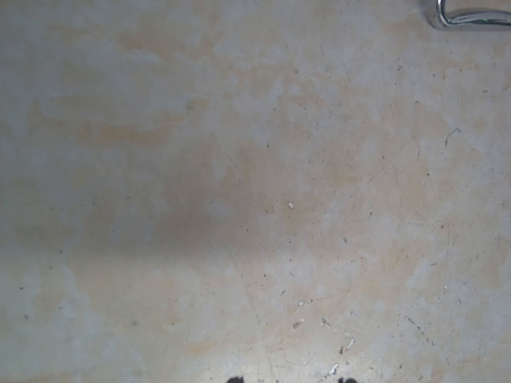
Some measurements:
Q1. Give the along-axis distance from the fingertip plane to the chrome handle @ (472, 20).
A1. approx. 6.5 inches

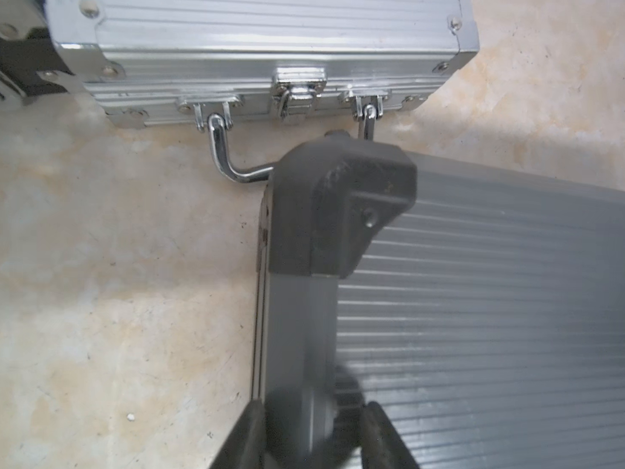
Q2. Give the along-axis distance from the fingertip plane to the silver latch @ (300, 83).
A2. approx. 3.9 inches

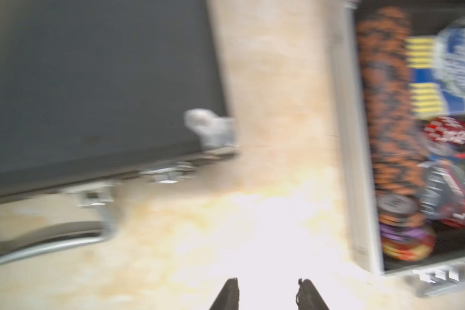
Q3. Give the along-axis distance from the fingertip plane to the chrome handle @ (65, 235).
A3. approx. 1.7 inches

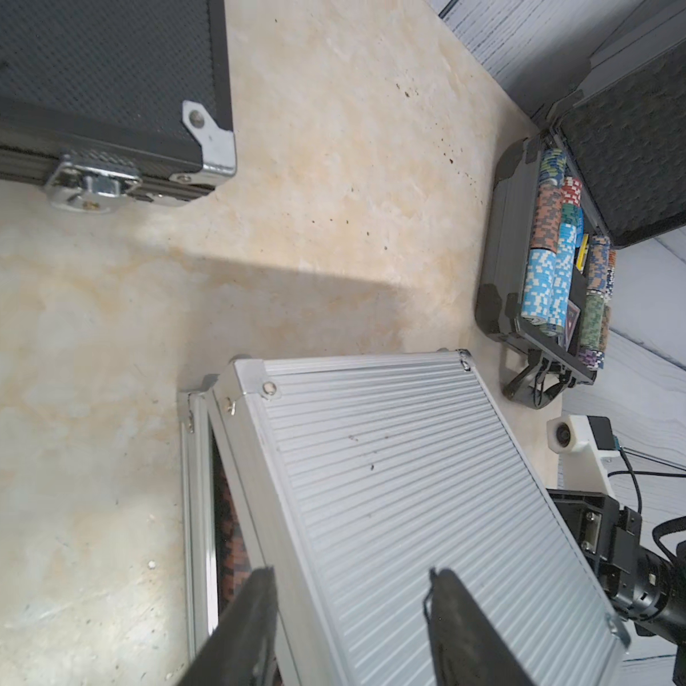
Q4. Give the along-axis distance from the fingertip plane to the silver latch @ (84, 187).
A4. approx. 3.5 inches

